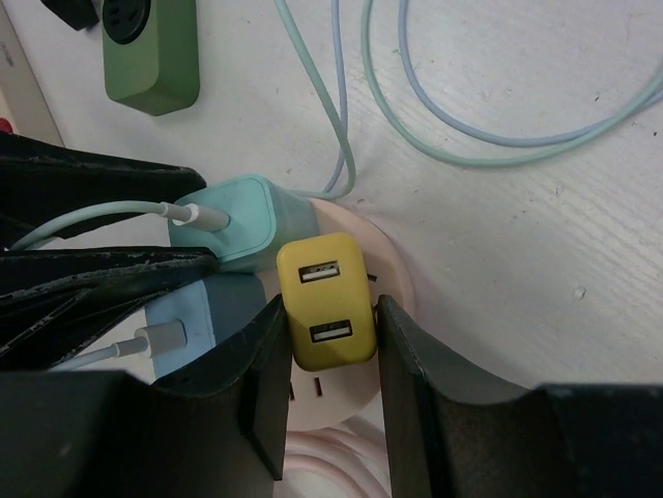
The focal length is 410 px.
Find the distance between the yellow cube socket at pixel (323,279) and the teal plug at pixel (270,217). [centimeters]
~2.8 cm

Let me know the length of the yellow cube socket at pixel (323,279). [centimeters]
~3.9 cm

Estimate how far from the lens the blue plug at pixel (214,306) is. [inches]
~5.7 in

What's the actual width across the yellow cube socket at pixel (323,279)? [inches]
~1.0 in

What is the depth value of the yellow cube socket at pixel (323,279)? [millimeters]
~123 mm

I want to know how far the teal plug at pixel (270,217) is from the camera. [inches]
~5.2 in

